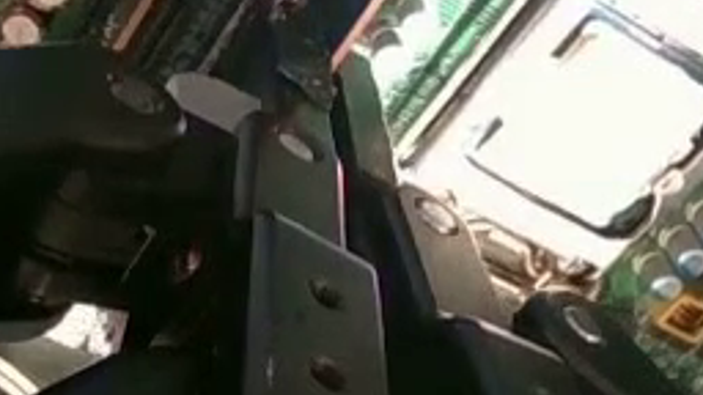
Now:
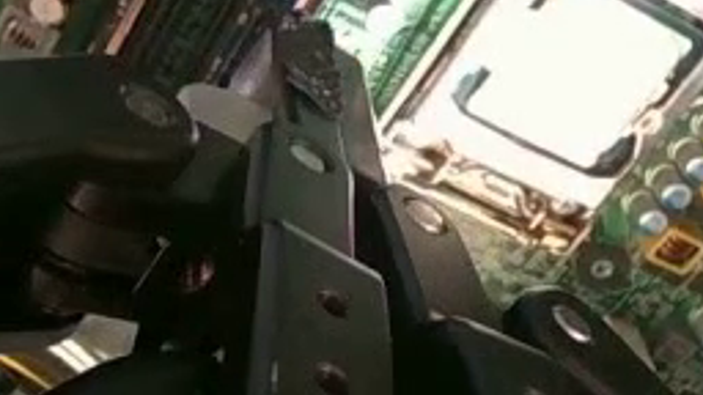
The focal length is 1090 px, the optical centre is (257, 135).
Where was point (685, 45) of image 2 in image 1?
out of view
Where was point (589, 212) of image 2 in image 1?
[597, 273]
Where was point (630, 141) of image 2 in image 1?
[648, 201]
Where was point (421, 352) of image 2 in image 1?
on the gripper
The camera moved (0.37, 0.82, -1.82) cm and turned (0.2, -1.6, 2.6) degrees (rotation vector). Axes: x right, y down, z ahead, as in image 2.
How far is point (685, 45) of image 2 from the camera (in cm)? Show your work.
In image 1: out of view, so can't triangulate
Depth by eye: about 20.4 cm
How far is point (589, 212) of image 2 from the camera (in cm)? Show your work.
In image 1: (597, 273)
Lens distortion: small
With the camera's turn undone = (597, 273) rotated by (-0.2, 1.6, -2.6) degrees = (637, 262)
Parallax in y = 262 - 212 = 50 px
Pixels from centre = 262 - 135 = 127 px
Depth = (focal length * move down - pixels from centre * move ahead) / parallax = (1090 * 0.82 - 127 * (-1.82)) / 50 = (893.8 - (-231.14)) / 50 = 1124.94 / 50 = 22.5 cm
